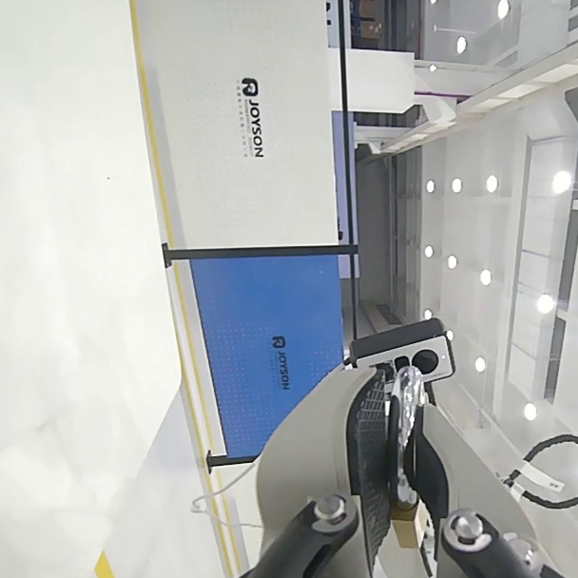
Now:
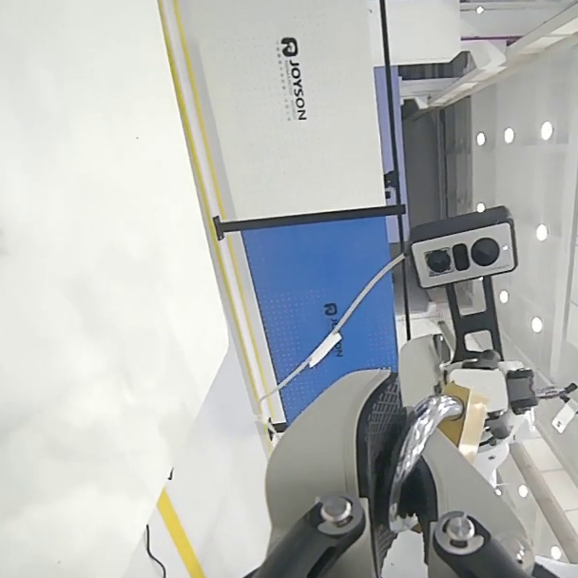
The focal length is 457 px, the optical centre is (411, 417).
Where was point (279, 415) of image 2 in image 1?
[219, 448]
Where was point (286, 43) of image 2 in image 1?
[247, 83]
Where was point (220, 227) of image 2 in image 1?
[168, 255]
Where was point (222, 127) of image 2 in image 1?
[177, 157]
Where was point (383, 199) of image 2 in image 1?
[336, 238]
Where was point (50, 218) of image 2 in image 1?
[26, 258]
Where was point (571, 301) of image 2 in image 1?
[513, 343]
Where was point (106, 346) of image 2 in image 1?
[69, 383]
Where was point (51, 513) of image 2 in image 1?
[9, 554]
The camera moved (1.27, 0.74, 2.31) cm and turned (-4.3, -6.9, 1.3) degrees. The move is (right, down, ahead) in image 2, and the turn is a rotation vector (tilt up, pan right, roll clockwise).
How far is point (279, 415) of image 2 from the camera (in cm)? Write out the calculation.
Match in image 1: (219, 448)
Lens distortion: small
Without the rotation = (219, 448) rotated by (4.3, 6.9, -1.3) degrees = (282, 417)
Shift in x = 282 - 279 = 3 px, too small to triangulate
Depth by eye ~ 359.1 cm
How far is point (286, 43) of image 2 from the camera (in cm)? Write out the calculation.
Match in image 1: (247, 83)
Lens distortion: too large to triangulate
Depth by eye ~ 232.9 cm
